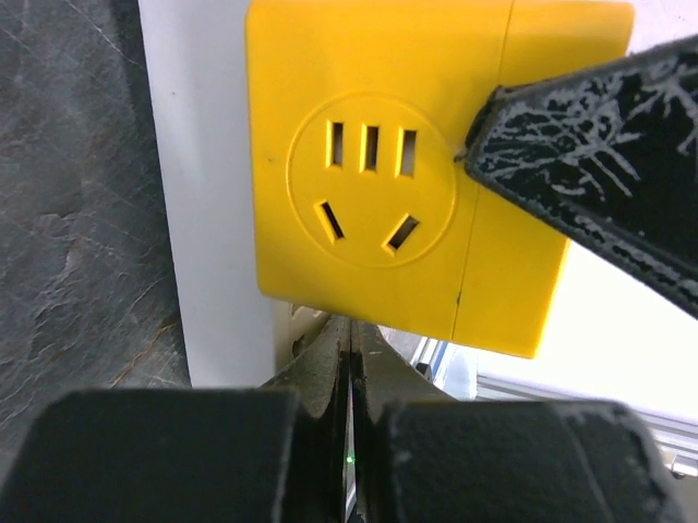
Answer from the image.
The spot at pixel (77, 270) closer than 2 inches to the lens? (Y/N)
N.

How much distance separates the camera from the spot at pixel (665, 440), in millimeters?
578 millimeters.

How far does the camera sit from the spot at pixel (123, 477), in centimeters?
3.0 centimeters.

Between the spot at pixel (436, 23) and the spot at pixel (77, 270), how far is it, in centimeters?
9.3 centimeters.

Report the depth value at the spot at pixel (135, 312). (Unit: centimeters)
11.4 centimeters.

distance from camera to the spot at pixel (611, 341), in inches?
21.3 inches.

